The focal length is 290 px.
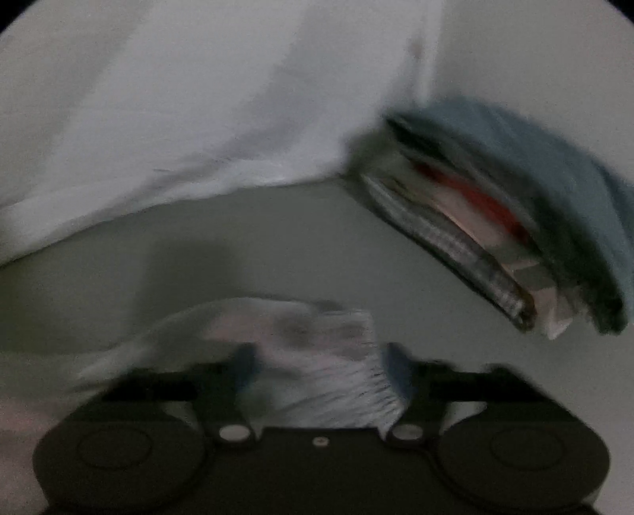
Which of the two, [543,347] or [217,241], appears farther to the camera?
[217,241]

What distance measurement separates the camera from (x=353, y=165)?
0.43 meters

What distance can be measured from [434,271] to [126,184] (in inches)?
14.57

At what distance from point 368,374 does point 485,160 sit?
0.691 feet

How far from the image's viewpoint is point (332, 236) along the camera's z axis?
1.081 feet

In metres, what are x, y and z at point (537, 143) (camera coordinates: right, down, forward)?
(0.254, -0.153, 0.256)

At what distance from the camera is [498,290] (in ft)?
0.86

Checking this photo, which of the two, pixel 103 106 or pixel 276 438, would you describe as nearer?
pixel 276 438

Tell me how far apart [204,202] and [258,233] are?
11.0 cm

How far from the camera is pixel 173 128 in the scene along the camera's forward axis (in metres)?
0.28

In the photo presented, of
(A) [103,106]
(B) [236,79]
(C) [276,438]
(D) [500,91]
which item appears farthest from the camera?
(D) [500,91]

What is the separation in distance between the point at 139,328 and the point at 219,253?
0.12 m

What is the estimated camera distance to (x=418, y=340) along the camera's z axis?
233 mm

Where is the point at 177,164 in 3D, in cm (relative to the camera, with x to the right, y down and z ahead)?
(-17.7, -12.9, 30.7)

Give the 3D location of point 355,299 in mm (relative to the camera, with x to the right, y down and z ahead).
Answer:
(28, 25, 261)

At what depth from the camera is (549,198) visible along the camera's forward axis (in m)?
0.18

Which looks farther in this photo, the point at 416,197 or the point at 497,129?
the point at 416,197

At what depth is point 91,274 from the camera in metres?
0.25

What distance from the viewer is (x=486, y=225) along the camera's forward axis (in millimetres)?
269

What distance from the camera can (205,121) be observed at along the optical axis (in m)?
0.29

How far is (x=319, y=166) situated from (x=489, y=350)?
1.069 feet

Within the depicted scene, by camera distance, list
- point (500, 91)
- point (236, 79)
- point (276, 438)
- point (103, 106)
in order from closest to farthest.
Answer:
1. point (276, 438)
2. point (103, 106)
3. point (236, 79)
4. point (500, 91)

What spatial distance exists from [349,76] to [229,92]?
0.17m
